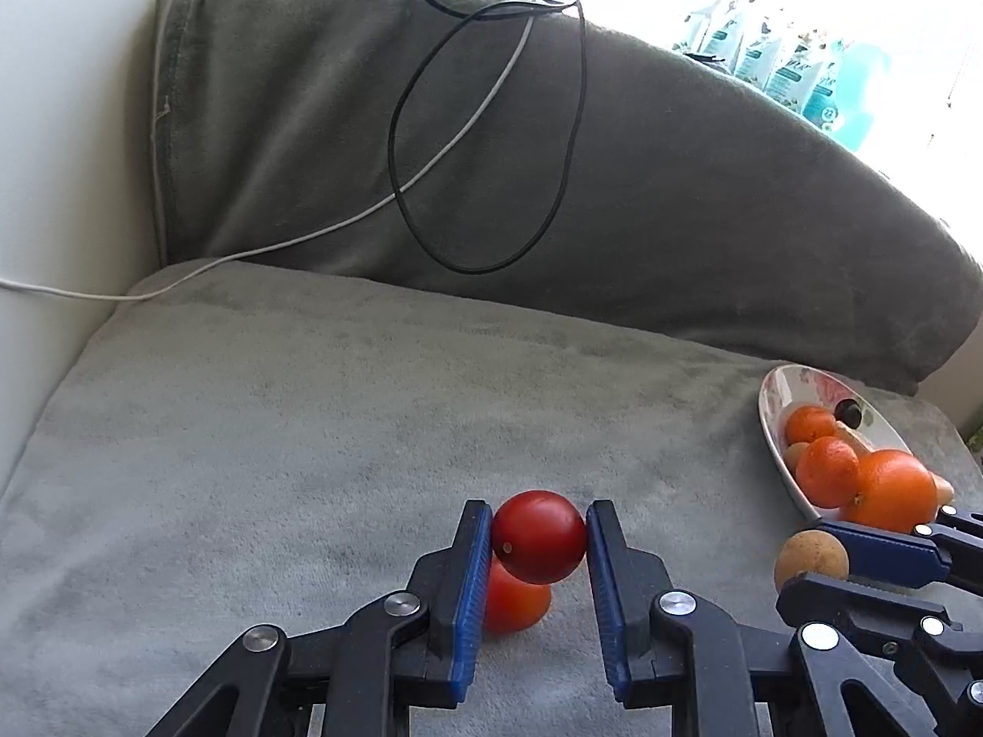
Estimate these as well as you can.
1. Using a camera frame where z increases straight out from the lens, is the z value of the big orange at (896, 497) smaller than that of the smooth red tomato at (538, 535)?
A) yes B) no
B)
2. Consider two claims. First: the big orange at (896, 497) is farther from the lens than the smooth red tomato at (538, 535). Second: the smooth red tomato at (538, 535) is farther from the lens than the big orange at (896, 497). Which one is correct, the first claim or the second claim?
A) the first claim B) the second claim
A)
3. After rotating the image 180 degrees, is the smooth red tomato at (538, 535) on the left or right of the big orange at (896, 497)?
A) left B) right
B)
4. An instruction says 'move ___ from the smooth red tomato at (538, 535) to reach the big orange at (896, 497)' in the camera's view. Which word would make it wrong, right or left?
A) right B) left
B)
